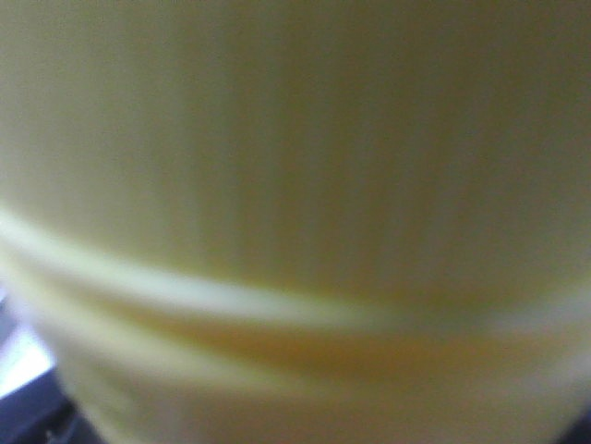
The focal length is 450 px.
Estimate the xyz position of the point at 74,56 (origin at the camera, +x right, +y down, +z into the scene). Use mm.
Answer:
(-46, -32, 97)

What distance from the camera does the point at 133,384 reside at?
11.3cm

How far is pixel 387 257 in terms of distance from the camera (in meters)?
0.113

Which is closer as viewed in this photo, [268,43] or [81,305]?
[268,43]

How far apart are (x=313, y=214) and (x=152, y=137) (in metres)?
0.041

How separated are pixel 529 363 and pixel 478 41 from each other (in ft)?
0.263

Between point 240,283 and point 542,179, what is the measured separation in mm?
76

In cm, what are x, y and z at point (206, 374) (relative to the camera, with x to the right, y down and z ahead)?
(-2.2, 4.1, 11.4)

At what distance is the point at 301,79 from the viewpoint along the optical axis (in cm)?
9.2

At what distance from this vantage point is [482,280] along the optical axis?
11.4 cm

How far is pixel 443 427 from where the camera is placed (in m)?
0.117

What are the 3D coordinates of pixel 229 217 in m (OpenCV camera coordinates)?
(-0.016, 0.002, 0.113)

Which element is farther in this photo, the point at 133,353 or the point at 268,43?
the point at 133,353

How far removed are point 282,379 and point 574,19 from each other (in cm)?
9.8

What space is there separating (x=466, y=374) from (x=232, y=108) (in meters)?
0.087

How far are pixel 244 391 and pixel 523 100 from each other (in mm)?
91

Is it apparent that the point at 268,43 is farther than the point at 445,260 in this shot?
No

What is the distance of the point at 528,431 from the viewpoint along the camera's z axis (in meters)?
0.115

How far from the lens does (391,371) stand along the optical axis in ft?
0.381

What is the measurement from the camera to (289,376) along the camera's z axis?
0.114 meters

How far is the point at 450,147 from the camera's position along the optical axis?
0.097 metres
